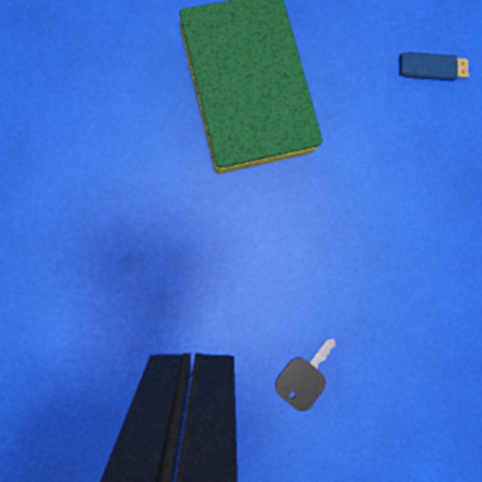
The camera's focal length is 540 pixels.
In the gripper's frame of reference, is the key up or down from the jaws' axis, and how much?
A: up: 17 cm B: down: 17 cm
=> B: down: 17 cm
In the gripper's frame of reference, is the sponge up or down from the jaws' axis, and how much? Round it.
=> up: 1 cm
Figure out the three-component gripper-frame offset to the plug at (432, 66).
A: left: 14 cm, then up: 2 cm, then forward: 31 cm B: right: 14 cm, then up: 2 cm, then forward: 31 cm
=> B: right: 14 cm, then up: 2 cm, then forward: 31 cm
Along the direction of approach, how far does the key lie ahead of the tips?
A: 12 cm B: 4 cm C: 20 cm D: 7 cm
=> C: 20 cm
